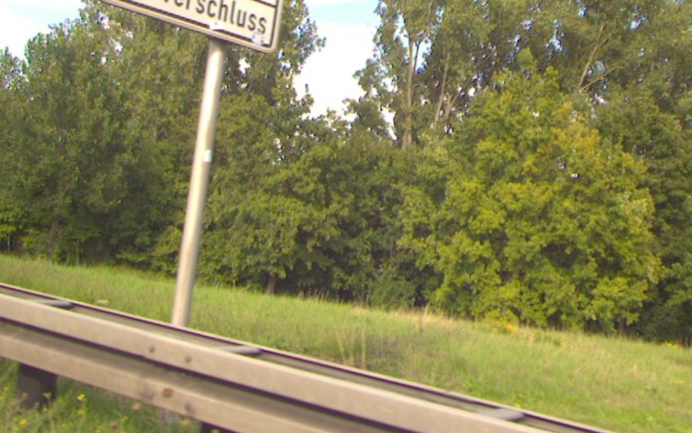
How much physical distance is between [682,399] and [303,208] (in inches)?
1465

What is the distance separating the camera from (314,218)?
46.0m

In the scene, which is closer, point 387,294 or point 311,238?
point 311,238

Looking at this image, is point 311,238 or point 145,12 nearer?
point 145,12

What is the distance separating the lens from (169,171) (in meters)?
54.7

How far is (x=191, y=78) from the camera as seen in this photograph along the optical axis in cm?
5891

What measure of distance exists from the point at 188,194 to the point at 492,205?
20.3 meters

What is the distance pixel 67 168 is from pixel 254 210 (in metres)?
10.1

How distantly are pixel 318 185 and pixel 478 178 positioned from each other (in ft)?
27.5

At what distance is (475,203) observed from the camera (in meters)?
45.3

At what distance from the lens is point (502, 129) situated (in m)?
45.5

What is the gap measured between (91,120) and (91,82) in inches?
120

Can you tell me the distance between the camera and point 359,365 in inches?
348

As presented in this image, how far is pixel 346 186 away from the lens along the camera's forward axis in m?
48.0

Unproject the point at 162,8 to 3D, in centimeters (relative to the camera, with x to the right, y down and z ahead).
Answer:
(-108, -118, 525)

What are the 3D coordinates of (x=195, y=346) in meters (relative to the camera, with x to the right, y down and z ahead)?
(-1.54, 1.28, 9.13)

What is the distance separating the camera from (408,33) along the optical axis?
6779 cm

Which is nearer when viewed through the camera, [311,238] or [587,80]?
[311,238]

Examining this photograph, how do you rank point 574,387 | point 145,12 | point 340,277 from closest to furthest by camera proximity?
1. point 145,12
2. point 574,387
3. point 340,277

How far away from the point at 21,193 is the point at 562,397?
45642mm

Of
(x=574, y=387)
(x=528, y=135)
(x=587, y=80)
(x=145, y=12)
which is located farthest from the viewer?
(x=587, y=80)

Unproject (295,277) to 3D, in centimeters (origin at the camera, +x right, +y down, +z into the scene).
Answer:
(-281, 327, 5006)

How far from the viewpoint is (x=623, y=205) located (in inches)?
1754
